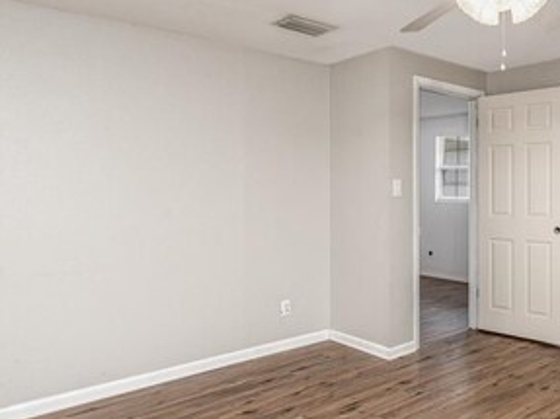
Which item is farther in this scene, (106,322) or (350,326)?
(350,326)

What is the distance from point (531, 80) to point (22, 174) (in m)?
3.78

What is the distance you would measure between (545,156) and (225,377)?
3.02 m

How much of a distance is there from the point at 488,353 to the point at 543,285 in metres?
0.75

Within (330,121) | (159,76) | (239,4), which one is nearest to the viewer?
(239,4)

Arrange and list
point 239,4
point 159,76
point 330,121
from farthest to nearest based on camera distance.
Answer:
point 330,121, point 159,76, point 239,4

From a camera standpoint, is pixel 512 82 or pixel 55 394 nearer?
pixel 55 394

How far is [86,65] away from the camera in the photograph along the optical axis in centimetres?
367

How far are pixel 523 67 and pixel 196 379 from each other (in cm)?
362

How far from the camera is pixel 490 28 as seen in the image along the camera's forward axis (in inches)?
134

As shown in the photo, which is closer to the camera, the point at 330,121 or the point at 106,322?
the point at 106,322

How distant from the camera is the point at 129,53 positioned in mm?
3802

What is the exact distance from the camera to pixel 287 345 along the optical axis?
450 cm

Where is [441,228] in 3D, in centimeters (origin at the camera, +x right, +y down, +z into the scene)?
(232, 28, 728)

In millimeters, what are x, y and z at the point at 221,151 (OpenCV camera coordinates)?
(-384, -438, 4161)

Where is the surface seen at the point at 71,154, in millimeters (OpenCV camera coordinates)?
(-1212, -341, 3649)

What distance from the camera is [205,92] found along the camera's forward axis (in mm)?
4080

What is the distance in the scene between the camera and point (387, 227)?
13.5 ft

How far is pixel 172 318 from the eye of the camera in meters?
4.02

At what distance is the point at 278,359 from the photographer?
428cm

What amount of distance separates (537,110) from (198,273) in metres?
3.00

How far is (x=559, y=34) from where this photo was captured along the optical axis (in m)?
3.37

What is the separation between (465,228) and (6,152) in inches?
209
